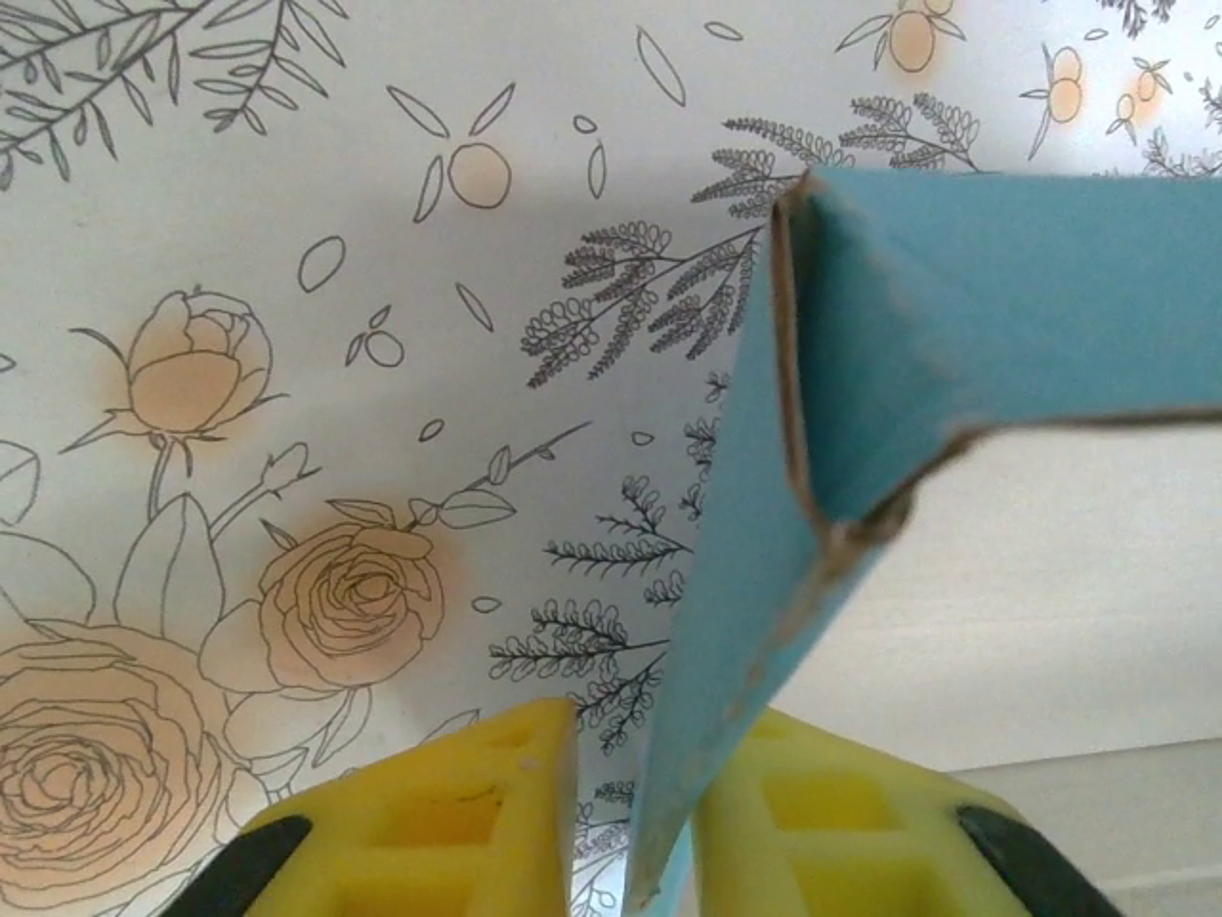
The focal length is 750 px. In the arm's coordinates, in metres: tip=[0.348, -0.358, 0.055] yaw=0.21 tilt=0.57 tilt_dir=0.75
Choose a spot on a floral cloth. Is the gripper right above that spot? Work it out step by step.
Floral cloth: pixel (375, 281)
Going straight down, the gripper lands at: (528, 634)
Offset right in the image ≈ -0.021 m
Offset up in the image ≈ 0.057 m
Image right, in the arm's axes = (cos(yaw), sin(yaw)) = (cos(0.21), sin(0.21)) = (0.978, 0.208)
Image up, in the arm's axes = (-sin(yaw), cos(yaw)) = (-0.208, 0.978)
Move = offset right × image right + offset up × image up = -0.021 × (0.978, 0.208) + 0.057 × (-0.208, 0.978) = (-0.032, 0.051) m
Target = tip + move = (0.348, -0.358) + (-0.032, 0.051) = (0.316, -0.307) m
Distance to move = √((-0.032)² + 0.051²) = 0.060 m
Lined up (within 0.02 m)? 0.060 ≥ 0.02, so no
